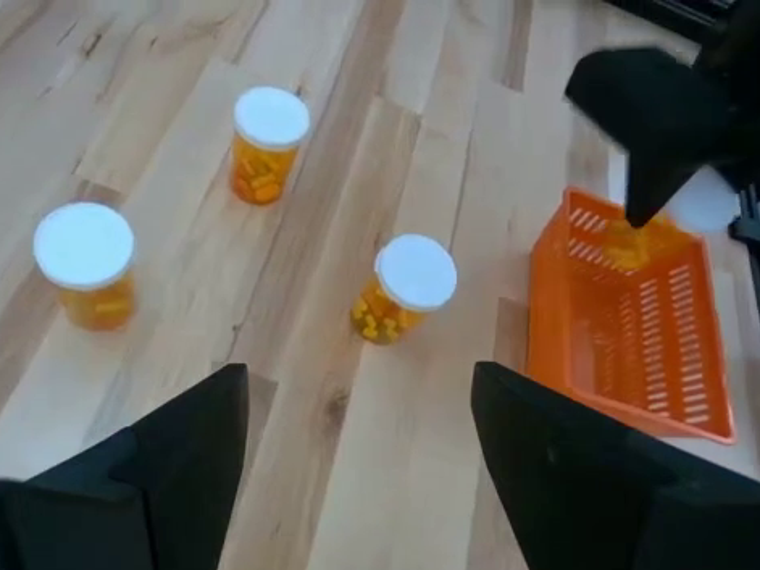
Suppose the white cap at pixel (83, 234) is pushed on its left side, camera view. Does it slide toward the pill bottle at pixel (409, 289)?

yes

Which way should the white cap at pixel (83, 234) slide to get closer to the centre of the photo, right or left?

right

